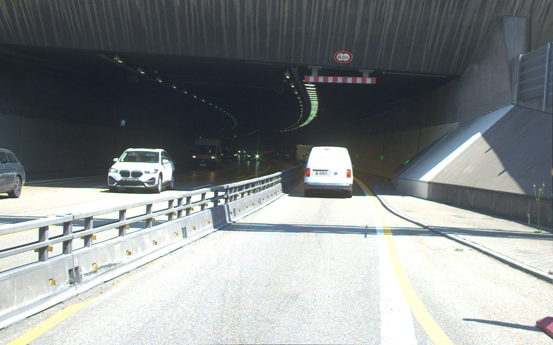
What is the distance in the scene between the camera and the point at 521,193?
26419mm

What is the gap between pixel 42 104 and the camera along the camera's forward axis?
53.4 meters

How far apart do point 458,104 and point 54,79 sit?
78.7ft

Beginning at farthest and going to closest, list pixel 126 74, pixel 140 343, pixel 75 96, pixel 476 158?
pixel 75 96
pixel 126 74
pixel 476 158
pixel 140 343

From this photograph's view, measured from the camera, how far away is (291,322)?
9.29m

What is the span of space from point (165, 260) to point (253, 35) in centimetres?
2600

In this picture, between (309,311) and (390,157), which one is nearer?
(309,311)

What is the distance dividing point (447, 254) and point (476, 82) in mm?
24572

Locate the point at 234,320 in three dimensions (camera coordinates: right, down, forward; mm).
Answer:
(-384, 1438, 9403)

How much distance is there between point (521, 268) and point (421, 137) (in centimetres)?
4128

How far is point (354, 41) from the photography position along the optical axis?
3930cm

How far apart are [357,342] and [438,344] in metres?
0.69

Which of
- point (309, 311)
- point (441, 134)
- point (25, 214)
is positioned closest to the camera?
point (309, 311)

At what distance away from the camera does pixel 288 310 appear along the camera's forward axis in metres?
10.2

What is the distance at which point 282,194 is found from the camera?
3345 centimetres

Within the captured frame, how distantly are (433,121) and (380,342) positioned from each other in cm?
4271

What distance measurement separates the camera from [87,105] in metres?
63.1

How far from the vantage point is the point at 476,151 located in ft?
116

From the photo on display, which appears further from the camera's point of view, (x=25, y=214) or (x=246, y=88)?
(x=246, y=88)

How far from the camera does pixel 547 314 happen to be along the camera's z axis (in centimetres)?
1025

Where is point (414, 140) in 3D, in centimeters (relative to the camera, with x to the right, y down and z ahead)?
(819, -164, 5772)

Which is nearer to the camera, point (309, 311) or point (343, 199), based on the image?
point (309, 311)

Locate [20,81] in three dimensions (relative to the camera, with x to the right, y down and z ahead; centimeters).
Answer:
(-1282, -440, 4974)
